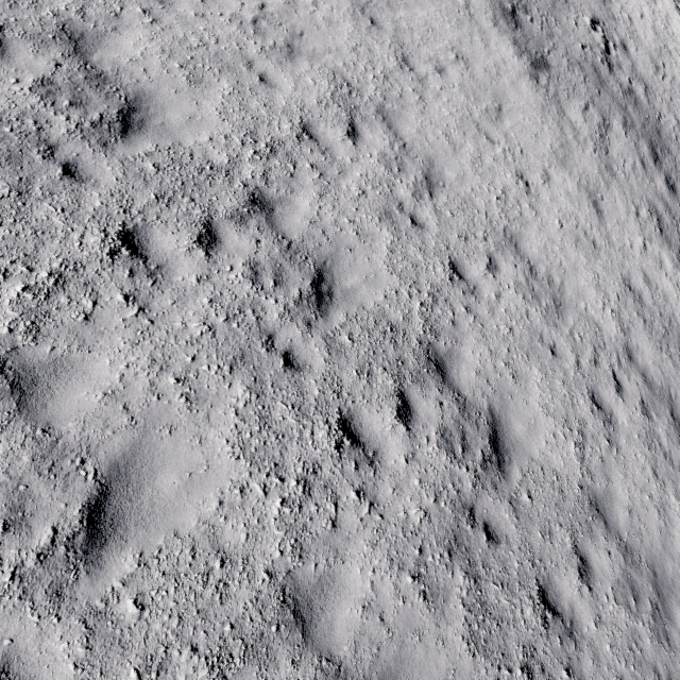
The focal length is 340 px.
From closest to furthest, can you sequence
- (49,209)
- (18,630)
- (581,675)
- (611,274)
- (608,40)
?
(18,630) → (49,209) → (581,675) → (611,274) → (608,40)

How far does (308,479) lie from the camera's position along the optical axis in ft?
15.0

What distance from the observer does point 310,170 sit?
6500 mm

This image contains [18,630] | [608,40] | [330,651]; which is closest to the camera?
[18,630]

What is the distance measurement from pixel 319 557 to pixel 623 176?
46.4ft

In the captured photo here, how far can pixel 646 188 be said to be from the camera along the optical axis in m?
11.4

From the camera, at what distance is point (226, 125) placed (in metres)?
6.14

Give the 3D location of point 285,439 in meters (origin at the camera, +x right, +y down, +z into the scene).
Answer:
(-0.75, 1.36, 4.65)

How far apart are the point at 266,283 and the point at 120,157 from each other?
2.90 meters

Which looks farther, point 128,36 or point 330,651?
point 128,36

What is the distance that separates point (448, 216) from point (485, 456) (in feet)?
16.5

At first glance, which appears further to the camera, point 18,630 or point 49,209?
point 49,209

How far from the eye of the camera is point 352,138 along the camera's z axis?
717cm

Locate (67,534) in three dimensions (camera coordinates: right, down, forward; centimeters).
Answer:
(-281, 201, 350)

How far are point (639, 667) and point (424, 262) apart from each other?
24.9ft

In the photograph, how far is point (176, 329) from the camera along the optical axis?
462 centimetres

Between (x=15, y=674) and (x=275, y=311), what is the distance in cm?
452

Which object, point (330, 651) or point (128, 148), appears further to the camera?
point (128, 148)

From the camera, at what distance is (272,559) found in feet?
13.4

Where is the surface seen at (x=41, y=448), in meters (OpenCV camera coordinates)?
(-3.22, 1.17, 3.67)

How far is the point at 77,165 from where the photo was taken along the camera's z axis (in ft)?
16.1

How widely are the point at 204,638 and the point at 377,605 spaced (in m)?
2.06

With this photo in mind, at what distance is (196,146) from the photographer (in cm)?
579
